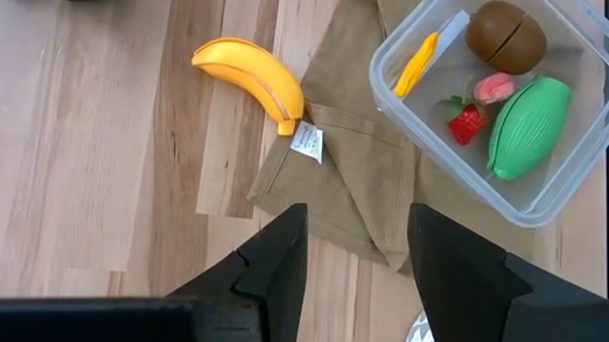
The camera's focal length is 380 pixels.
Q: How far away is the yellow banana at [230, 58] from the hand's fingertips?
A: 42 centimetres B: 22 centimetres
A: B
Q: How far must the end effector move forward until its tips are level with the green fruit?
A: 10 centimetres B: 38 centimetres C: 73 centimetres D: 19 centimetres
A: D
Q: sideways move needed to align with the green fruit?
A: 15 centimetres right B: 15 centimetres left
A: A
